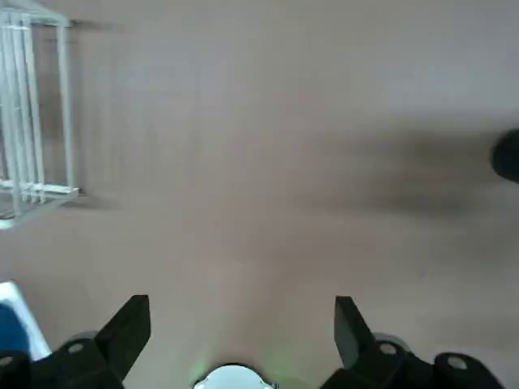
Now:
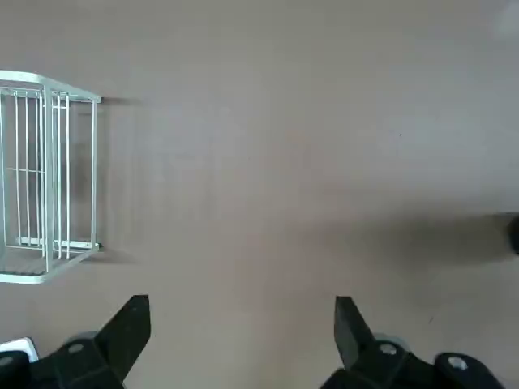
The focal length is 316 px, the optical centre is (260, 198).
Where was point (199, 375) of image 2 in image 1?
[185, 321]
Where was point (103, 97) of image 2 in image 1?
[72, 20]
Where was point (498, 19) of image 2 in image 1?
out of view
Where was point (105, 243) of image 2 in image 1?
[85, 187]
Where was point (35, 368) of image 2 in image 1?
on the gripper
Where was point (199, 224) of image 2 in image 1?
[184, 170]
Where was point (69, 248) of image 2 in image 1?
[43, 192]
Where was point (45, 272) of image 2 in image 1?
[14, 216]
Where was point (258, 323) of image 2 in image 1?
[245, 274]
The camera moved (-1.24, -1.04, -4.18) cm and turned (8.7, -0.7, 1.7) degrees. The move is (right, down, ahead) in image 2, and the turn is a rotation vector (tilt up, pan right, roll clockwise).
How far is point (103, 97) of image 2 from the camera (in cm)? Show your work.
Match in image 1: (72, 20)
Lens distortion: small
With the camera's turn undone = (72, 20) rotated by (-8.7, 0.7, -1.7) degrees = (85, 85)
Parallax in x = 85 − 103 = -18 px
Pixels from centre = 85 − 260 = -175 px
Depth = (focal length × move right − pixels from centre × move ahead) ÷ parallax = (316 × (-1.24) − (-175) × (-4.18)) ÷ (-18) = (-391.84 − 731.5) ÷ (-18) = -1123.34 ÷ (-18) = 62.4 cm
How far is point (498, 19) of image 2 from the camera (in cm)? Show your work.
Match in image 1: out of view, so can't triangulate
Estimated depth ≈ 58.5 cm
